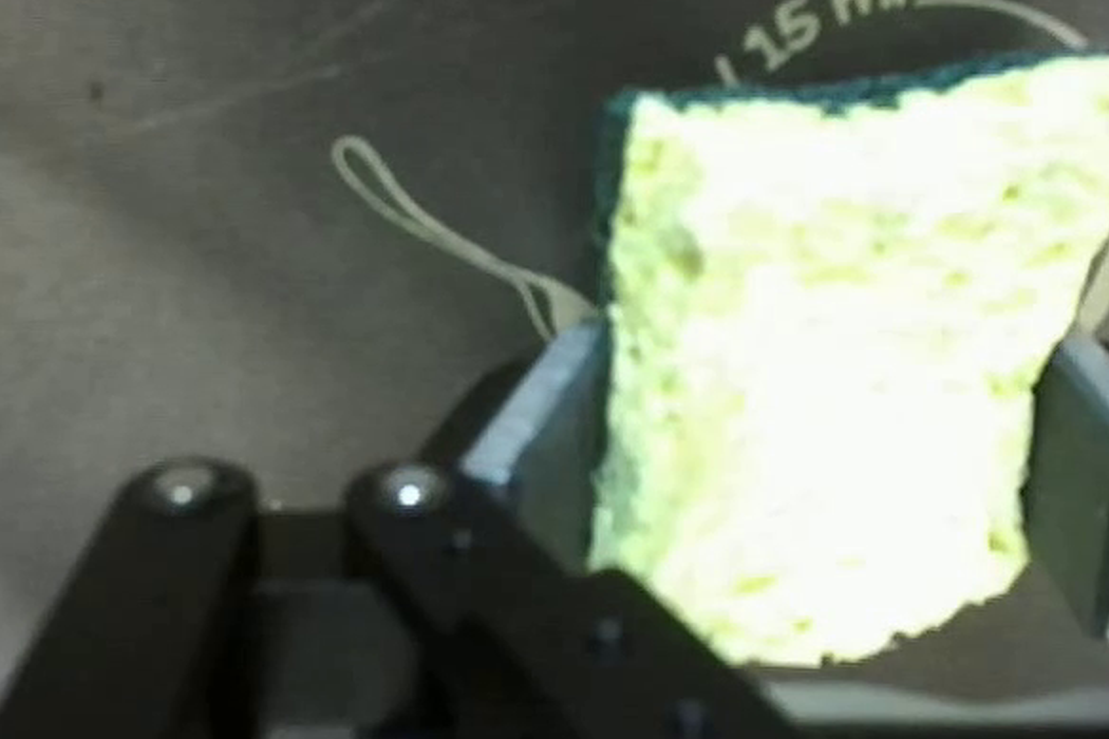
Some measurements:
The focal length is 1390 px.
How wide does the sponge measure? Measure in cm. Roughly is fine. Don't use digits.
Answer: five centimetres
the depth at the printed marking? Measure in cm. Roughly is fine. Don't use digits.
Answer: fifteen centimetres
